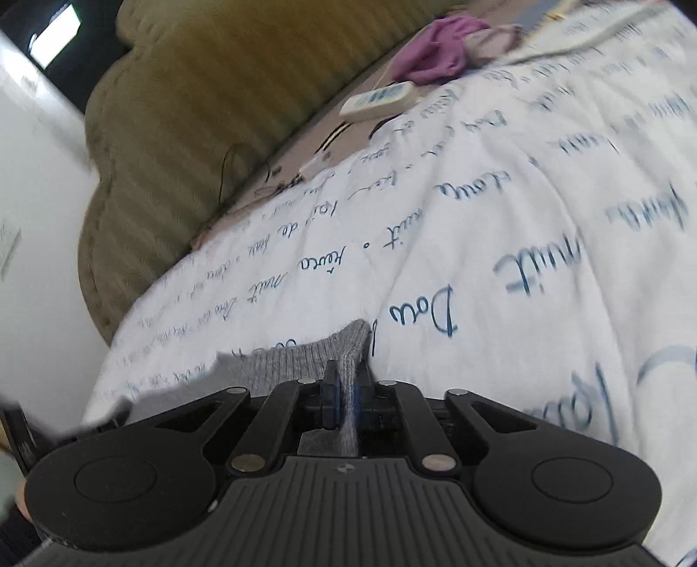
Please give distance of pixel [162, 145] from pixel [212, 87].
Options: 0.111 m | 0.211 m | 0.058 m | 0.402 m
0.211 m
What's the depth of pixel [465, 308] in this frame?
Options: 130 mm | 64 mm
130 mm
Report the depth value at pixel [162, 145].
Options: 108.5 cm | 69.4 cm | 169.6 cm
69.4 cm
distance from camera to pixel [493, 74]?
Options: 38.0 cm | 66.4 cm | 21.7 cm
21.7 cm
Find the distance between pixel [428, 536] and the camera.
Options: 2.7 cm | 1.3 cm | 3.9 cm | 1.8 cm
3.9 cm
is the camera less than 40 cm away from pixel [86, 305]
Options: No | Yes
No
